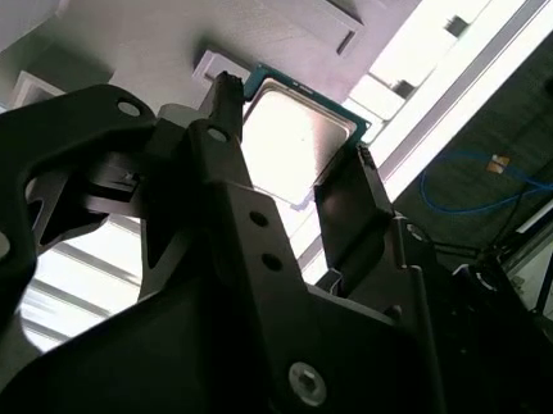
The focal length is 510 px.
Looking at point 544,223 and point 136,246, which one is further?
point 544,223

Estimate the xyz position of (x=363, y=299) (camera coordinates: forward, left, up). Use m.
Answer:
(0.113, -0.019, -0.020)

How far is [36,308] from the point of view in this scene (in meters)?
0.353

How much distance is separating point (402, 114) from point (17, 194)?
236 millimetres

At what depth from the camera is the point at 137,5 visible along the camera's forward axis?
231 mm

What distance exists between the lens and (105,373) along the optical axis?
0.061 m

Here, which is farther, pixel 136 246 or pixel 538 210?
pixel 538 210

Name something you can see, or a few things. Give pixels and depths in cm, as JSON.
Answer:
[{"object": "cpu", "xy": [290, 139], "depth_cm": 14.8}]

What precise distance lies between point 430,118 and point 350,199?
160 mm

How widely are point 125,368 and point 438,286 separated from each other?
0.063 meters

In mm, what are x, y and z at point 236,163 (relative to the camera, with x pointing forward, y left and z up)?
(105, 8, 9)

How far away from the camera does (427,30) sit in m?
0.251

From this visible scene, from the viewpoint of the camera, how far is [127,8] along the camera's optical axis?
0.760ft

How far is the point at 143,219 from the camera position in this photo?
0.368 feet

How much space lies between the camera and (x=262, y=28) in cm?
23.9

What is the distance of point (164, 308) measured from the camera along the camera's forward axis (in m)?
0.074

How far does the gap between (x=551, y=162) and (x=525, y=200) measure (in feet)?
0.381

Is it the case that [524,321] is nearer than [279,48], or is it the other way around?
[524,321]
